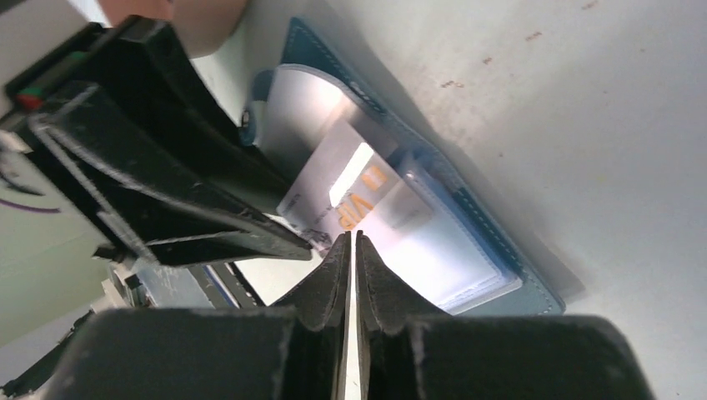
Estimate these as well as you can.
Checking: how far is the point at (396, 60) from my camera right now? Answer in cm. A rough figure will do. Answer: 14 cm
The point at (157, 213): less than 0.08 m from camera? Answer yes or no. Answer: no
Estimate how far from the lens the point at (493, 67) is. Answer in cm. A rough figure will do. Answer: 12 cm
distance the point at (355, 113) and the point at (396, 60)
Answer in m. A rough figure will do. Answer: 0.03 m
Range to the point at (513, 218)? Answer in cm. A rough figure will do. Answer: 13 cm
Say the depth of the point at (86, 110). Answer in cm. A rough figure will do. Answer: 12 cm
